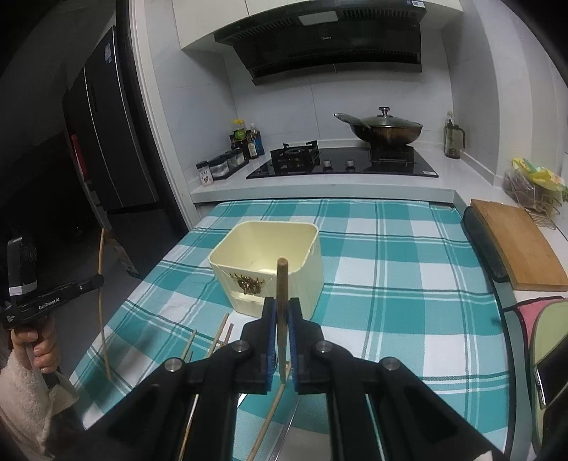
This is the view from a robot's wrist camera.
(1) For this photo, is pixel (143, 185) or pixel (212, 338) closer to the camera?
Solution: Pixel (212, 338), by the look of it.
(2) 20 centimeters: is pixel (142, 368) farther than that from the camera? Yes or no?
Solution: yes
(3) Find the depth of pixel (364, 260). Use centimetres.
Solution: It's roughly 43.8 centimeters from the lens.
